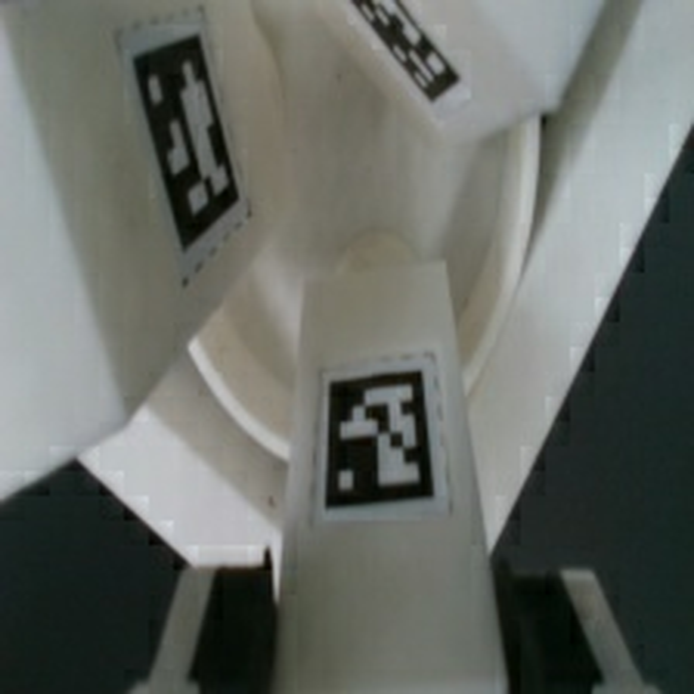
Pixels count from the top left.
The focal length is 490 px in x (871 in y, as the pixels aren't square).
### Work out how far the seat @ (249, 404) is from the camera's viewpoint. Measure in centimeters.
14.2 cm

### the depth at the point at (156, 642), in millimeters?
196 mm

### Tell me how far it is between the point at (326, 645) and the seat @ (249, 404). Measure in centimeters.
8.0 cm

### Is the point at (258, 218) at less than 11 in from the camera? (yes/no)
yes

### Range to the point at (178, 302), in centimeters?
8.7 cm

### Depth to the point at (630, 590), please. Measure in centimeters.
17.7 cm

